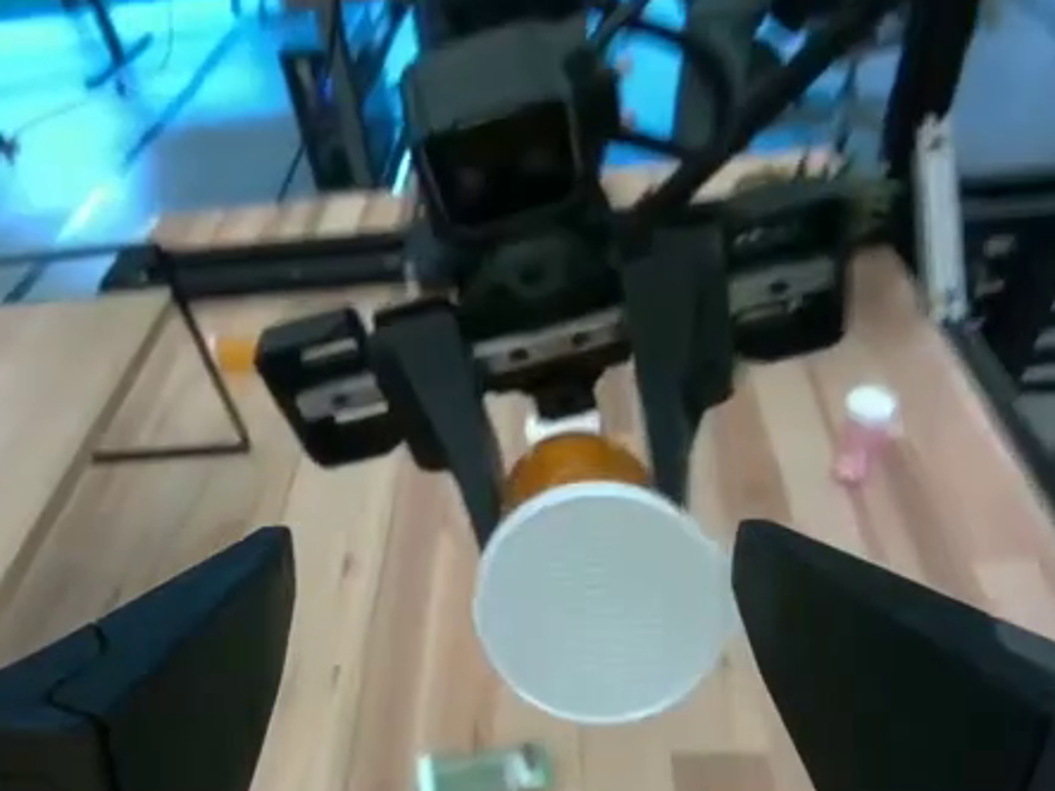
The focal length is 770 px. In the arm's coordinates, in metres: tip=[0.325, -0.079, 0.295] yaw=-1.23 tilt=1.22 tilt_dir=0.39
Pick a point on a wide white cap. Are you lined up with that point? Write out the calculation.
Wide white cap: at (598, 594)
Spot straight below the gripper: (529, 725)
Offset right in the picture ~ 0.014 m
Offset up in the picture ~ 0.014 m
Picture right, in the arm's axes = (cos(yaw), sin(yaw)) = (cos(-1.23), sin(-1.23)) = (0.334, -0.942)
Picture up, in the arm's axes = (-sin(yaw), cos(yaw)) = (0.942, 0.334)
Move = offset right * picture right + offset up * picture up = 0.014 * (0.334, -0.942) + 0.014 * (0.942, 0.334) = (0.018, -0.009) m
New position = tip + move = (0.325, -0.079) + (0.018, -0.009) = (0.343, -0.088) m
Length of the move = sqrt(0.018**2 + (-0.009)**2) = 0.02012 m
Lined up (within 0.02 m)? 0.02012 >= 0.02, so no
